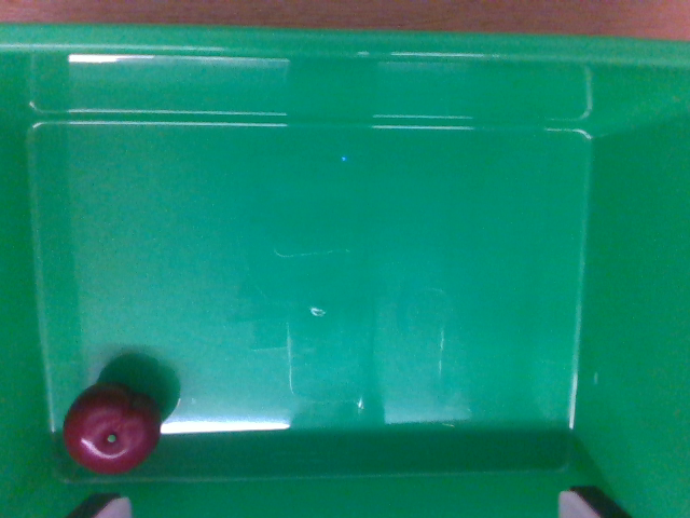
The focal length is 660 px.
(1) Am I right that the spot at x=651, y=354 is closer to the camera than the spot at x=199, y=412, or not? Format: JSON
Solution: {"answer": true}
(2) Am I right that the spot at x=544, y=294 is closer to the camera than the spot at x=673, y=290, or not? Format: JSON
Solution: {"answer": false}
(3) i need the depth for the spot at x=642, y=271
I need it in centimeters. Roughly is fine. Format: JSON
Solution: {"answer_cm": 37}
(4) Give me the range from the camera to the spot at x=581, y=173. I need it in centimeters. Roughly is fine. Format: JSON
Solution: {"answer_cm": 41}
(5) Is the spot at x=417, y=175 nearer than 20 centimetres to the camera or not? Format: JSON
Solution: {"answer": false}
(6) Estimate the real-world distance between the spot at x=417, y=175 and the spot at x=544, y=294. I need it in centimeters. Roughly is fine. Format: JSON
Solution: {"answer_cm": 11}
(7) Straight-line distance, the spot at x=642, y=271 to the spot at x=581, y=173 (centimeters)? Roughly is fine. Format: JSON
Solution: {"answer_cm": 8}
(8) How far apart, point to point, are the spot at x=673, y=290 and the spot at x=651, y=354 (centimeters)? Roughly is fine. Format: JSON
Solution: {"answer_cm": 4}
